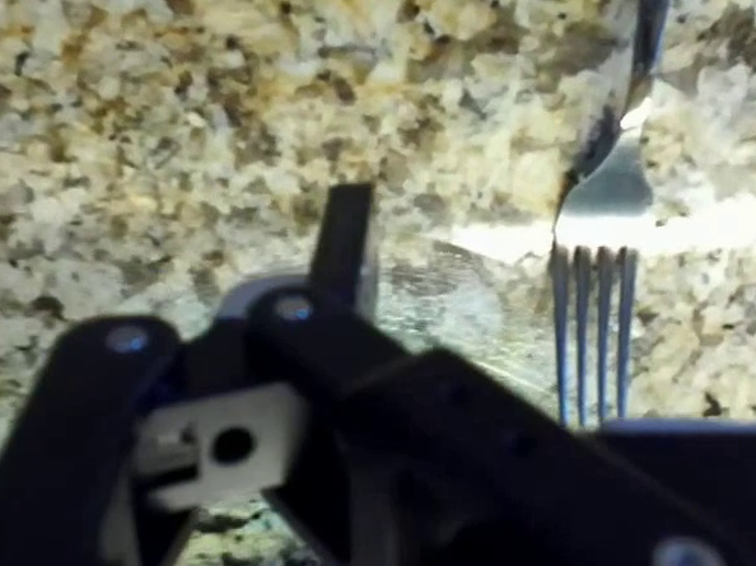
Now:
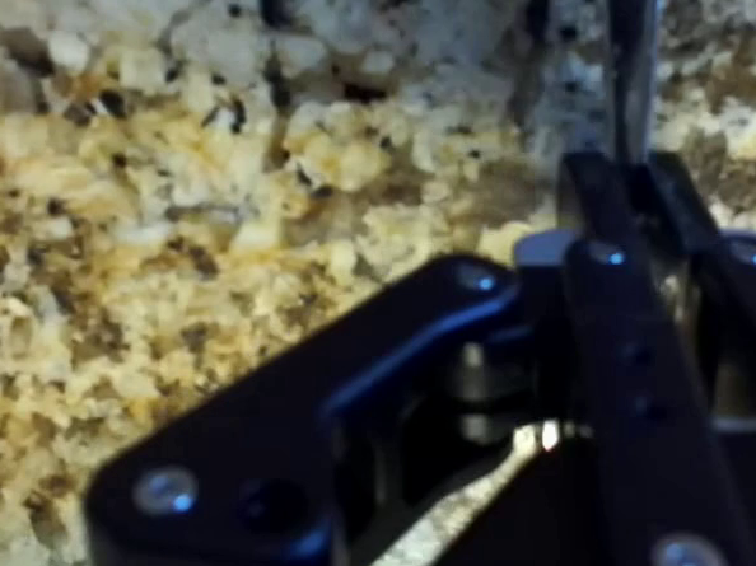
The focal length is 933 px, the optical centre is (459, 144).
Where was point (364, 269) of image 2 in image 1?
[468, 101]
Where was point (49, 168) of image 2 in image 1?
[229, 11]
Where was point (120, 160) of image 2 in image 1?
[286, 8]
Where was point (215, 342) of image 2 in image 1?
[348, 153]
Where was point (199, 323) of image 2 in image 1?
[336, 138]
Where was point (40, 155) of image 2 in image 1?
[223, 1]
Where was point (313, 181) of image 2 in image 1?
[435, 31]
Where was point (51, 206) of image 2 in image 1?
[228, 42]
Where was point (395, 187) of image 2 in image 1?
[498, 39]
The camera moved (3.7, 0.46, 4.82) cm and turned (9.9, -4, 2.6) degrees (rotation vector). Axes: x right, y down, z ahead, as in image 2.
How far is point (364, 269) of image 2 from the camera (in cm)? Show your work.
In image 1: (468, 101)
Lens distortion: small
With the camera's turn undone = (468, 101) rotated by (-9.9, 4, -2.6) degrees = (535, 261)
Parallax in x = 535 - 364 = 171 px
Pixels from centre = 535 - 459 = 76 px
Depth = (focal length × move right - pixels from centre × move ahead) / parallax = (933 × 3.7 - 76 × 4.82) / 171 = (3452.1 - 366.32) / 171 = 3085.78 / 171 = 18.0 cm
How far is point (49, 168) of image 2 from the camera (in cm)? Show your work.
In image 1: (229, 11)
Lens distortion: small
With the camera's turn undone = (229, 11) rotated by (-9.9, 4, -2.6) degrees = (297, 183)
Parallax in x = 297 - 49 = 248 px
Pixels from centre = 297 - 459 = -162 px
Depth = (focal length × move right - pixels from centre × move ahead) / parallax = (933 × 3.7 - (-162) × 4.82) / 248 = (3452.1 - (-780.84)) / 248 = 4232.94 / 248 = 17.1 cm
